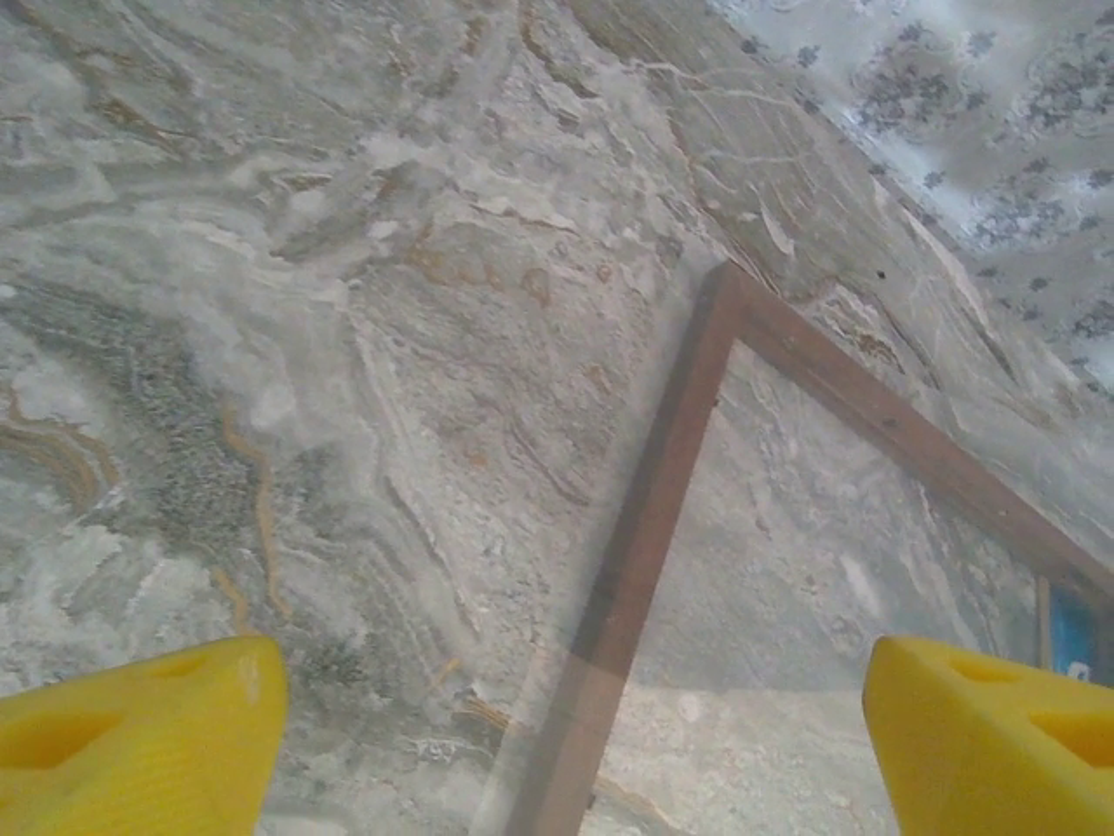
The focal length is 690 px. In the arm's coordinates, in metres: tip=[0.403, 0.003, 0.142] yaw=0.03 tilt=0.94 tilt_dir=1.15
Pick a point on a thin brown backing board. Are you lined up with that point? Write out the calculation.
Thin brown backing board: pixel (737, 309)
Going straight down, the gripper lands at: (350, 678)
Gap right in the image ≈ 0.159 m
Gap up in the image ≈ 0.163 m
Image right, in the arm's axes = (cos(yaw), sin(yaw)) = (cos(0.03), sin(0.03)) = (1.000, 0.030)
Image up, in the arm's axes = (-sin(yaw), cos(yaw)) = (-0.030, 1.000)
Move = gap right × image right + gap up × image up = 0.159 × (1.000, 0.030) + 0.163 × (-0.030, 1.000) = (0.154, 0.168) m
Goal = tip + move = (0.403, 0.003) + (0.154, 0.168) = (0.557, 0.171) m
Length of the move = √(0.154² + 0.168²) = 0.228 m
Lined up (within 0.02 m)? 0.228 ≥ 0.02, so no
